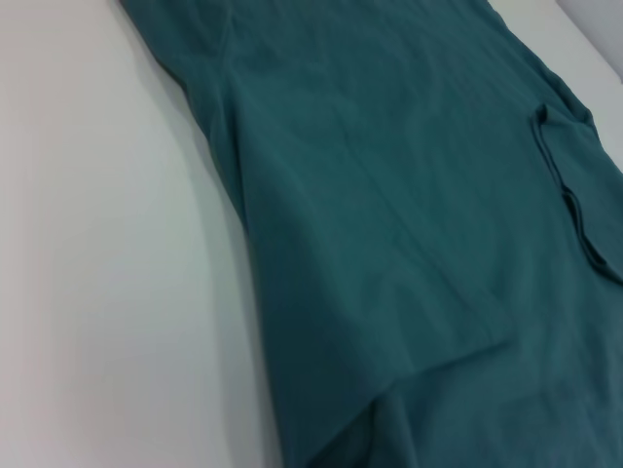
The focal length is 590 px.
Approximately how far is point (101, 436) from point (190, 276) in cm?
6.8

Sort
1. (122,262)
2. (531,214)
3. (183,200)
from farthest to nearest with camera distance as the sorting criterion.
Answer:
(531,214)
(183,200)
(122,262)

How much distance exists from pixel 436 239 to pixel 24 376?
21.5 cm

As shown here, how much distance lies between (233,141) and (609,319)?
0.885ft

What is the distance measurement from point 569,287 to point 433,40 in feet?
0.82

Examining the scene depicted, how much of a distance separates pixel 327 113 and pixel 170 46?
93mm

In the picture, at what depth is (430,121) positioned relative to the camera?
0.41 m

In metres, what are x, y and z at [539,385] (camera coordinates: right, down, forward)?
(0.115, 0.072, 0.294)

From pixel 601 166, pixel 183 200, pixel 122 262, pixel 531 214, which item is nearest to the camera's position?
pixel 122 262

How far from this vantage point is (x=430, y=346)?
0.26m

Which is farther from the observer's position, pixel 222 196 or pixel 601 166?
pixel 601 166

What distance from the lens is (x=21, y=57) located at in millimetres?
244

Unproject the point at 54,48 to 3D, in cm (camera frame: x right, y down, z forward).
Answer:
(-10.7, -8.2, 25.7)

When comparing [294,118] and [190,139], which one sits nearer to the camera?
[190,139]

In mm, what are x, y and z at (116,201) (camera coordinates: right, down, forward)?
(-72, -14, 226)

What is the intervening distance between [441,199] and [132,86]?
7.26 inches

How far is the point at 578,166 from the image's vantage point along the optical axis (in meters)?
0.51

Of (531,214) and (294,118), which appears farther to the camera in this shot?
(531,214)

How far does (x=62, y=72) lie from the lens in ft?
0.82

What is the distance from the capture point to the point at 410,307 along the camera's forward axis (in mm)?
266

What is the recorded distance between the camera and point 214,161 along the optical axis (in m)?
0.27

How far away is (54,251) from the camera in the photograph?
20.0 cm

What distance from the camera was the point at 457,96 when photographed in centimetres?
46.5
